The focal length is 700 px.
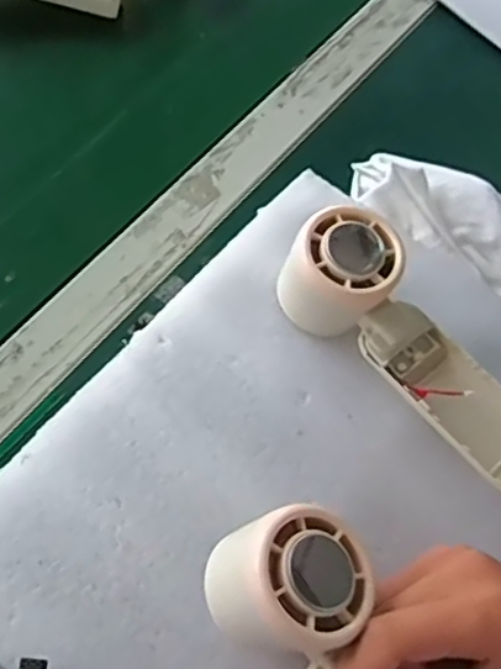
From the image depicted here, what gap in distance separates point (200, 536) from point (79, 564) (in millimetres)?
60

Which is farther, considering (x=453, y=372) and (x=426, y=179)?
(x=426, y=179)

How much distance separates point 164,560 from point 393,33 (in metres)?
0.440

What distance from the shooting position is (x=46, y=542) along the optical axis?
0.323m

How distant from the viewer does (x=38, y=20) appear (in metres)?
0.517

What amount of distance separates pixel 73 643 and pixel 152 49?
1.380 feet

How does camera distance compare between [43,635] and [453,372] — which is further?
[453,372]

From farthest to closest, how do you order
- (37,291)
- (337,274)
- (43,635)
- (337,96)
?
(337,96) → (37,291) → (337,274) → (43,635)

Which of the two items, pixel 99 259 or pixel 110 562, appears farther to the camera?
pixel 99 259

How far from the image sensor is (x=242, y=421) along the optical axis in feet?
1.216

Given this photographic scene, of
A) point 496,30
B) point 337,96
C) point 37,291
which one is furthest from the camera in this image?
point 496,30

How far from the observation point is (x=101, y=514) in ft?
1.097

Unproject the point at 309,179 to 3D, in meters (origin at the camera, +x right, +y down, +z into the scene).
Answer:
(0.035, -0.099, 0.459)

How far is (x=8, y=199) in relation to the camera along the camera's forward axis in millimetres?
436

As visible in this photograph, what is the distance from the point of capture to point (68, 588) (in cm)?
31.5

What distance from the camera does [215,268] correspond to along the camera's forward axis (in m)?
0.413

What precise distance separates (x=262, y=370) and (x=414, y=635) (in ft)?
0.506

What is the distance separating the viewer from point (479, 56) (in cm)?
57.5

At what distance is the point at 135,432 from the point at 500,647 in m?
0.182

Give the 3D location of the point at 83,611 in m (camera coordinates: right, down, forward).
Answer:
(-0.077, 0.127, 0.313)

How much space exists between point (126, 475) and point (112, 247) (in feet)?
0.525

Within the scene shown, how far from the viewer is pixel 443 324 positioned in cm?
44.2

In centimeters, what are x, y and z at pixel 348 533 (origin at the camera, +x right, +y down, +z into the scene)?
(3.9, 8.4, 30.5)
